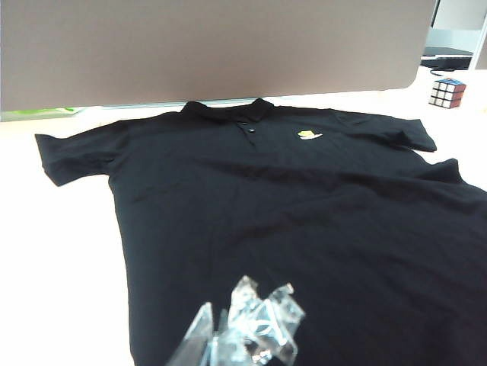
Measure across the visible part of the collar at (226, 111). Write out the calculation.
Real span ≈ 16.6 cm
Edge pixels: (193, 113), (269, 109)
Span in the image = √((269 − 193)² + (113 − 109)²) = 76 px
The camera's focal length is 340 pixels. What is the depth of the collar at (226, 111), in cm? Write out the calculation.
Depth = focal length × real span ÷ span in the image = 340 × 16.6 ÷ 76 = 74.3 cm
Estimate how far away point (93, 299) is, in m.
0.293
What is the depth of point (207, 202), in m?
0.424
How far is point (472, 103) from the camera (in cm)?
91.0
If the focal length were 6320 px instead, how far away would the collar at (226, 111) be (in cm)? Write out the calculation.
Depth = focal length × real span ÷ span in the image = 6320 × 16.6 ÷ 76 = 1380.4 cm
